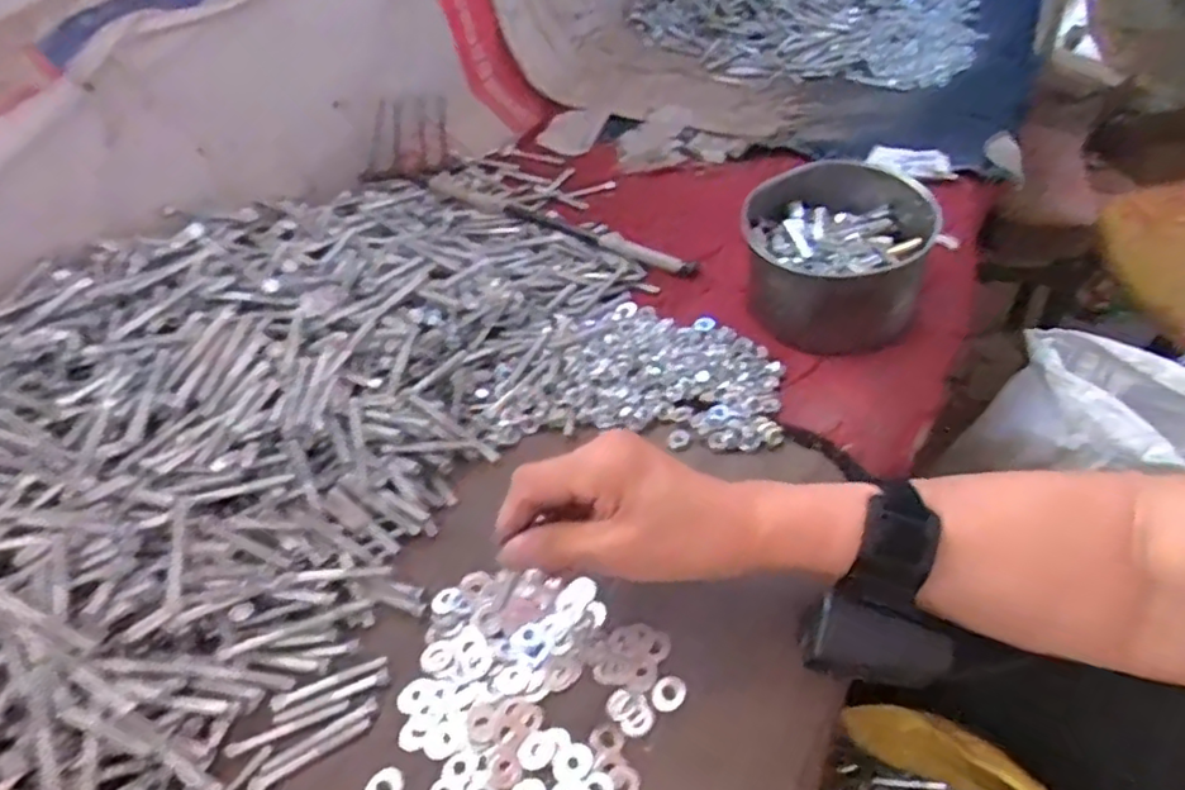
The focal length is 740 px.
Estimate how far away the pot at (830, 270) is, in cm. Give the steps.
Endpoints: (740, 228), (942, 228)
True size: about 15.5 cm
Apparent size = 942 - 740 = 202 px
Depth = focal length * true size / apparent size = 740 * 15.5 / 202 = 56.8 cm
